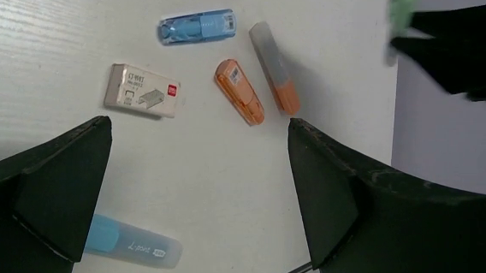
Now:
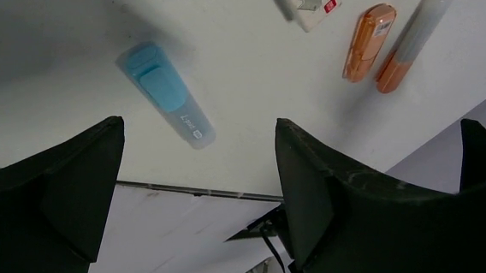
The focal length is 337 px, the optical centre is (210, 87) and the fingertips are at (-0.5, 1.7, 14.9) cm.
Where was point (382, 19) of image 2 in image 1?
[227, 70]
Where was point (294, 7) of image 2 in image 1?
[144, 109]
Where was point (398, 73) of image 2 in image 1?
[288, 92]
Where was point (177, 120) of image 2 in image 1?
[127, 252]
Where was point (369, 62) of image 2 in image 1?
[254, 102]
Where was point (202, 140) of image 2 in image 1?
[170, 256]
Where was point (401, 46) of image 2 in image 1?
[271, 75]
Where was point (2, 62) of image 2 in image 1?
out of view
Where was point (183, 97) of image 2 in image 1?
[115, 230]
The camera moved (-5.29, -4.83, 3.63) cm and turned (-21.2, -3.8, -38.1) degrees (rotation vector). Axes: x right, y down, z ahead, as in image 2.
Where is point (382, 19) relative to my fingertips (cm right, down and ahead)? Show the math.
In image 1: (227, 70)
Lens distortion: small
With the camera's turn undone = (227, 70) rotated by (21.2, 3.8, 38.1) degrees = (301, -30)
Disparity in x = 301 - 382 = -81 px
Pixels from centre = 301 - 210 = 91 px
Depth = (focal length × move right - pixels from centre × move ahead) / disparity = (337 × (-5.29) - 91 × 3.63) / (-81) = (-1782.73 - 330.33) / (-81) = -2113.06 / (-81) = 26.1 cm
Right of the camera = (x - centre x) × depth / focal length = (382 - 210) × 26.1 / 337 = 13.3 cm
Down from the camera = (y - centre y) × depth / focal length = (19 - 87) × 26.1 / 337 = -5.3 cm
Offset = (right, down, depth) - fingertips = (13.3, -5.3, 26.1) - (-0.5, 1.7, 14.9) = (13.8, -7.0, 11.2) cm
Is that point where the fingertips would close? no
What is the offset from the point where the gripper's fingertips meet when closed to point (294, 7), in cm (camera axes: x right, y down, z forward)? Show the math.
In image 1: (144, 109)
Lens distortion: small
With the camera's turn undone = (144, 109) rotated by (21.2, 3.8, 38.1) degrees = (204, -51)
Disparity in x = 204 - 294 = -90 px
Pixels from centre = 204 - 210 = -6 px
Depth = (focal length × move right - pixels from centre × move ahead) / disparity = (337 × (-5.29) - (-6) × 3.63) / (-90) = (-1782.73 - (-21.78)) / (-90) = -1760.95 / (-90) = 19.6 cm
Right of the camera = (x - centre x) × depth / focal length = (294 - 210) × 19.6 / 337 = 4.9 cm
Down from the camera = (y - centre y) × depth / focal length = (7 - 87) × 19.6 / 337 = -4.7 cm
Offset = (right, down, depth) - fingertips = (4.9, -4.7, 19.6) - (-0.5, 1.7, 14.9) = (5.4, -6.4, 4.7) cm
Is that point where the fingertips would close? no
